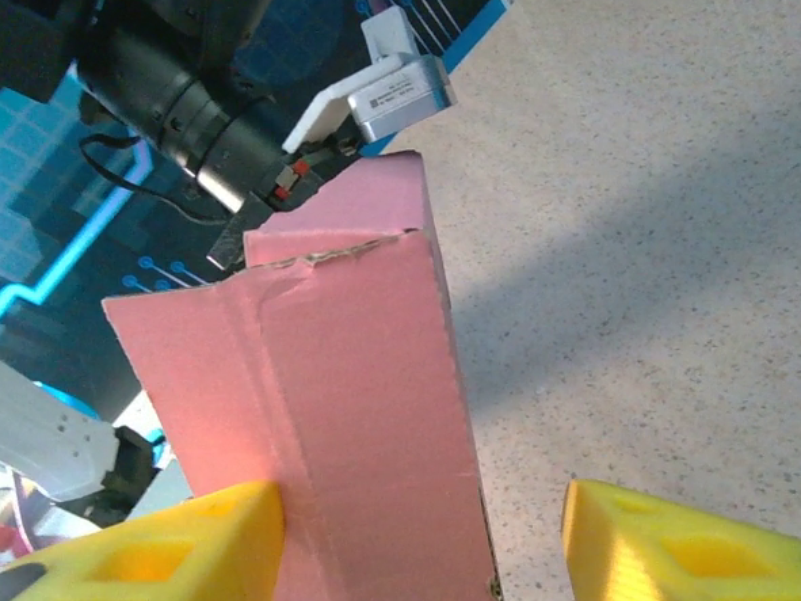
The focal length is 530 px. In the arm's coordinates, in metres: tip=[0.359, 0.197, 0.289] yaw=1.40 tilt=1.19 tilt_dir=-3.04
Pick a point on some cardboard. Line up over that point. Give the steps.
Cardboard: at (305, 372)
Spot straight below the gripper: (421, 507)
Gap right in the picture: about 0.001 m
Gap up in the picture: about 0.012 m
Picture right, in the arm's axes = (cos(yaw), sin(yaw)) = (cos(1.40), sin(1.40)) = (0.170, 0.985)
Picture up, in the arm's axes = (-sin(yaw), cos(yaw)) = (-0.985, 0.170)
Move = gap right * picture right + gap up * picture up = 0.001 * (0.170, 0.985) + 0.012 * (-0.985, 0.170) = (-0.012, 0.003) m
New position = tip + move = (0.359, 0.197) + (-0.012, 0.003) = (0.347, 0.200) m
Distance to move = sqrt((-0.012)^2 + 0.003^2) = 0.012 m
Lined up before the move (within 0.02 m)? 0.012 < 0.02, so yes
